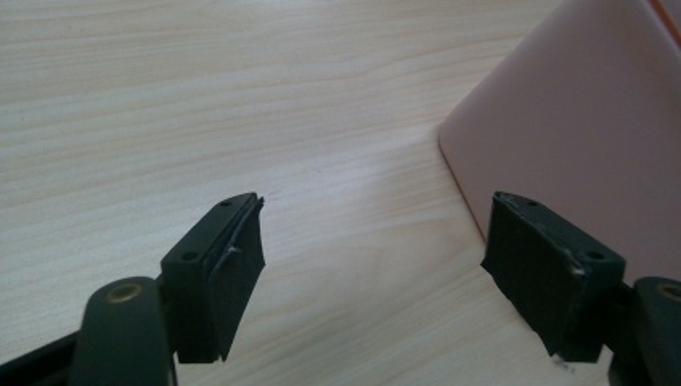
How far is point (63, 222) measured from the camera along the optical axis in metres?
0.161

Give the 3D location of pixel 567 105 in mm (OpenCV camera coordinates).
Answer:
(95, -37, 144)

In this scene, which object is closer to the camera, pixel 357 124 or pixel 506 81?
pixel 506 81

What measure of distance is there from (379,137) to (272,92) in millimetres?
70

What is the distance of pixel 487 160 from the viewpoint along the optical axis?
0.623ft

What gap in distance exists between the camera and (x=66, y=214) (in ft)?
0.534

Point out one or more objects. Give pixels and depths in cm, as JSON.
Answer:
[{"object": "box wall", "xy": [579, 121], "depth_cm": 14.3}]

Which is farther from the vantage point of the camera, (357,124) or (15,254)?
(357,124)

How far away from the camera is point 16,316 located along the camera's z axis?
148 mm

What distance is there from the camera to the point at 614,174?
14.0 centimetres

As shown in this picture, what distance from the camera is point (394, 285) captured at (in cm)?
19.3

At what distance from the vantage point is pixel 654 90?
118 millimetres

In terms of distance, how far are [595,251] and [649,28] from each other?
0.091m

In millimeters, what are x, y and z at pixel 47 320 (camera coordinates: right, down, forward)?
(-128, 55, 150)

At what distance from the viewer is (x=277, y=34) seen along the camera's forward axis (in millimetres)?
216

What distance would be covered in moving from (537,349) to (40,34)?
325 millimetres

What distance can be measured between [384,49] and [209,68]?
4.45 inches
